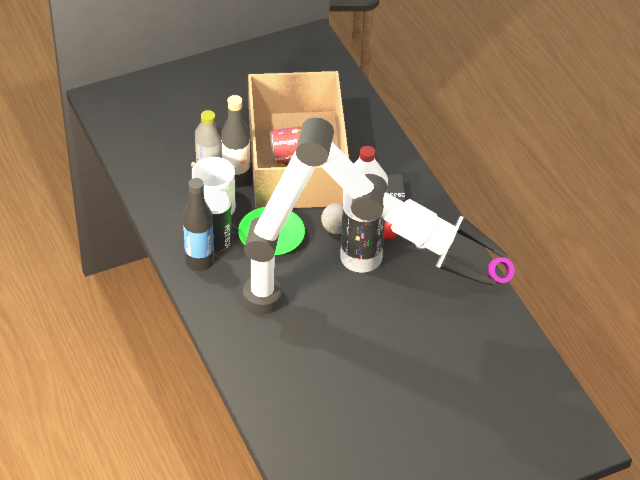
distance camera to the can at 220,218:
3.44 m
estimated depth of pixel 211,124:
3.56 m
the ball at 333,218 camera distance:
3.51 m
camera depth of the bottle at 208,137:
3.57 m
estimated 3D distance, the ball at 333,218 to the can at 220,218:
0.24 m
lens-to-pixel 197,467 distance:
3.93 m
pixel 292,473 distance from lens:
3.15 m
